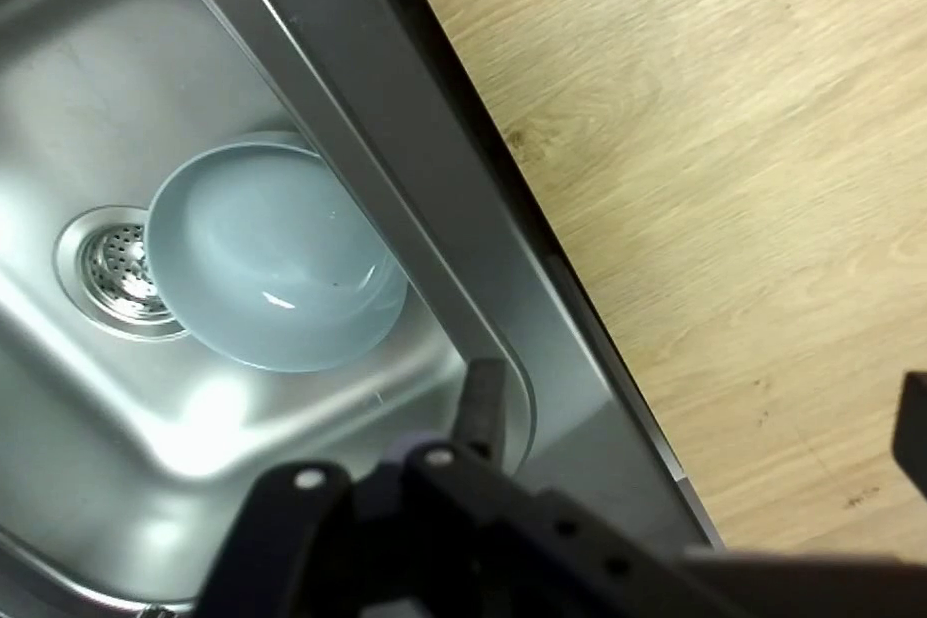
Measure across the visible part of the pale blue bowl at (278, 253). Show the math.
Real span ≈ 19.5 cm
Edges: (190, 160), (343, 365)
Apparent span = √((343 − 190)² + (365 − 160)²) = 256 px
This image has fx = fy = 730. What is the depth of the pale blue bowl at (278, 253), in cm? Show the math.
Depth = focal length × real span ÷ apparent span = 730 × 19.5 ÷ 256 = 55.6 cm
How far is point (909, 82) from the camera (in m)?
0.474
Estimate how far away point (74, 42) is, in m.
0.503
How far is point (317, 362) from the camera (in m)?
0.610
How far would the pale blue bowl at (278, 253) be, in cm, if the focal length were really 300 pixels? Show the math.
Depth = focal length × real span ÷ apparent span = 300 × 19.5 ÷ 256 = 22.9 cm
